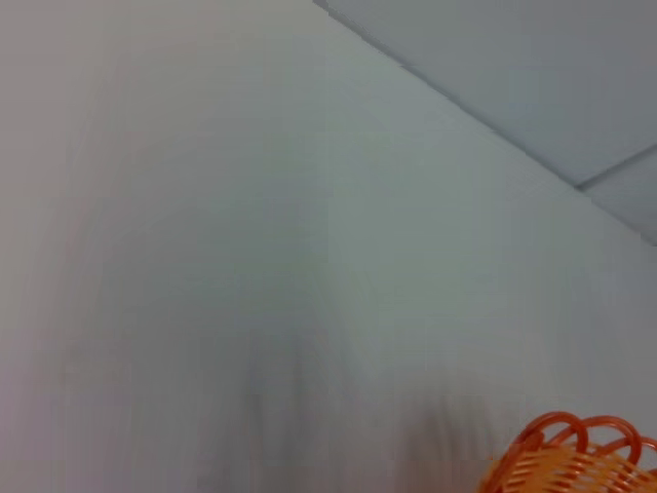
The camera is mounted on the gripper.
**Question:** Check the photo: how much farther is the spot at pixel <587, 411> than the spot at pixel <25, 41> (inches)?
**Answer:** 6.5 inches

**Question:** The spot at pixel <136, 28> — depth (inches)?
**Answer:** 10.4 inches

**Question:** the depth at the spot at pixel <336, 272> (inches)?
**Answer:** 11.1 inches

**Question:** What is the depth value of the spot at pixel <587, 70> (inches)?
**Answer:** 17.2 inches

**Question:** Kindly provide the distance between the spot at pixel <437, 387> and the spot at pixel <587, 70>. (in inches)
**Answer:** 10.6 inches

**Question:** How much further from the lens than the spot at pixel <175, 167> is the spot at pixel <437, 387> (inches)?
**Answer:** 2.1 inches

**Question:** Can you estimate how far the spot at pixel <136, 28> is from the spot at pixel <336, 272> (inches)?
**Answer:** 5.3 inches

